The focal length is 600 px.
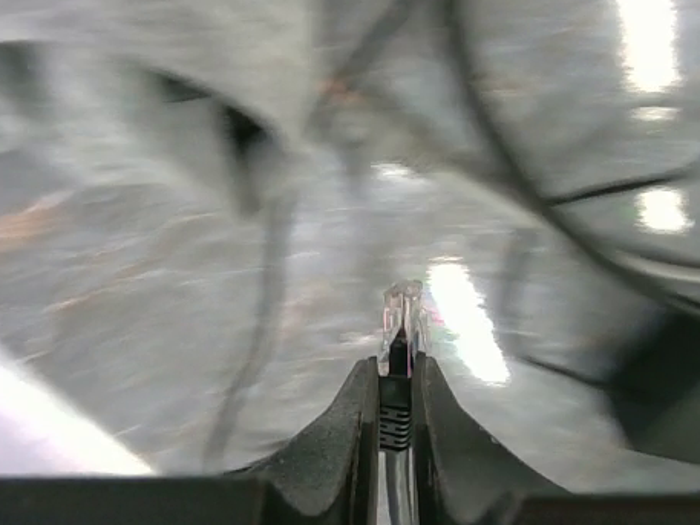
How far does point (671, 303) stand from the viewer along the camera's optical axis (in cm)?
23.5

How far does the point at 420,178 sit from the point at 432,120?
2.0 cm

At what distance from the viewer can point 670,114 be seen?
18.3 cm

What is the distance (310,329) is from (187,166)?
0.338 ft

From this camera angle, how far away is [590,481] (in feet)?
1.073

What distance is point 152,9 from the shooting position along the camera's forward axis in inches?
4.81

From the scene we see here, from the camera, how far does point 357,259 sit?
215mm

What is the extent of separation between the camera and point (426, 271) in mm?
220

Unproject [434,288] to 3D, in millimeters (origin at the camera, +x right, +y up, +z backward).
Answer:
(32, -10, -226)

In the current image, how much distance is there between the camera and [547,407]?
0.279m

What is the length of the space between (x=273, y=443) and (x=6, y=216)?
0.150 m

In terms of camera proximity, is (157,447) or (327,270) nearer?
(327,270)

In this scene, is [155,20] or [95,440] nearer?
[155,20]

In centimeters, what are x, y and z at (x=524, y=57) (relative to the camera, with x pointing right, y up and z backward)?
(5.0, 5.9, -17.1)

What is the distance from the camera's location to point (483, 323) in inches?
9.41

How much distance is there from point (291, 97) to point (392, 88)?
0.046 metres

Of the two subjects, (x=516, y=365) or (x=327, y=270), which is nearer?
(x=327, y=270)

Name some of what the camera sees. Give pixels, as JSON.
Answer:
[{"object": "thin black cable", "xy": [394, 415]}, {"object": "clear plastic plug", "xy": [403, 323]}]
